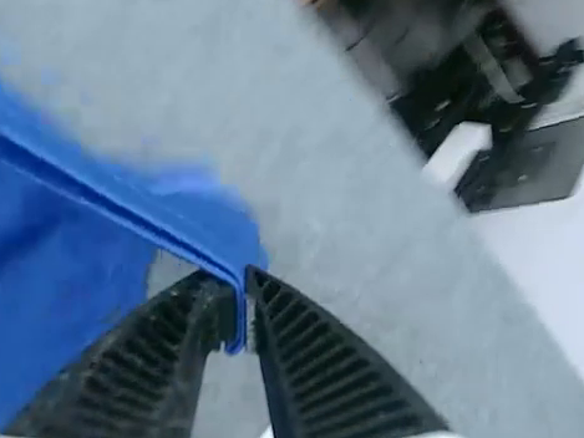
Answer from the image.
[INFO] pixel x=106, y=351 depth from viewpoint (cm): 9.8
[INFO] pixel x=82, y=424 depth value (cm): 8.4
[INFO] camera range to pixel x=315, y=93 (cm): 41.1
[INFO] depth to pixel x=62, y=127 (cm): 32.3
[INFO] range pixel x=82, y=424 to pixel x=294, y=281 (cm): 29.4
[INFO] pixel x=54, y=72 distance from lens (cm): 32.5
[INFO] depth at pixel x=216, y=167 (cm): 36.3
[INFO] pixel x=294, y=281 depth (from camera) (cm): 37.6
